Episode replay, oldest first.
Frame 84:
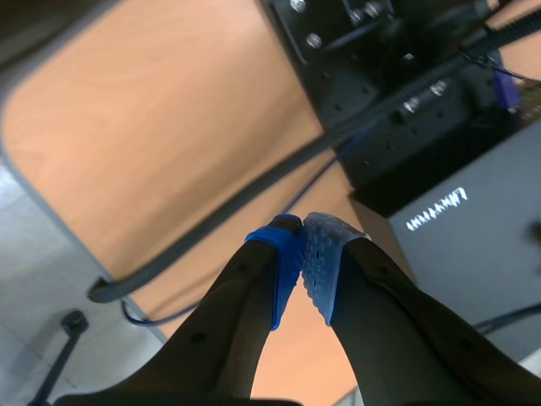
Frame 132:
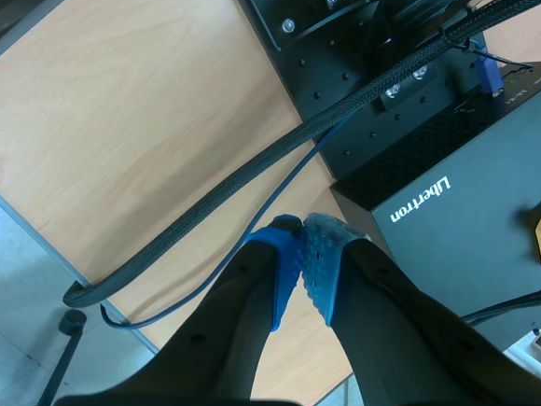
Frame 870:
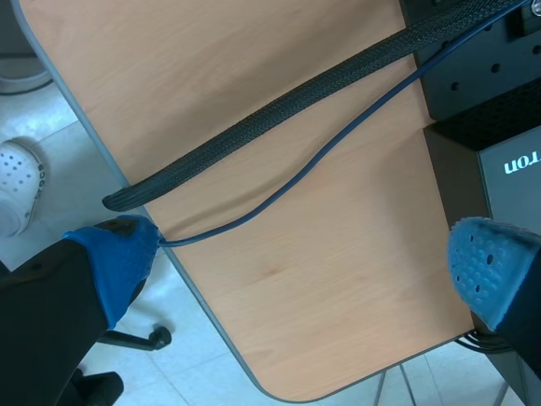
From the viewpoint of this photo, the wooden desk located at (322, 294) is 33.8 cm away.
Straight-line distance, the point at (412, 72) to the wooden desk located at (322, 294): 20.1 cm.
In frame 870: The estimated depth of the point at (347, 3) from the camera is 25.5 cm.
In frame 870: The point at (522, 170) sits 22.2 cm from the camera.
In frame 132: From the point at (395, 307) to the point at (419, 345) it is 1.1 cm.
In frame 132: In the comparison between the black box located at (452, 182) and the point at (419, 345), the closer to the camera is the point at (419, 345).
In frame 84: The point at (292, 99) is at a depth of 33.0 cm.
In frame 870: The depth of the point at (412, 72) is 27.1 cm.
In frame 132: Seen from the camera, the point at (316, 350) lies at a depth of 41.0 cm.
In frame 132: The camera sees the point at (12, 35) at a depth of 25.7 cm.
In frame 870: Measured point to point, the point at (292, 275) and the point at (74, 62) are 23.9 cm apart.
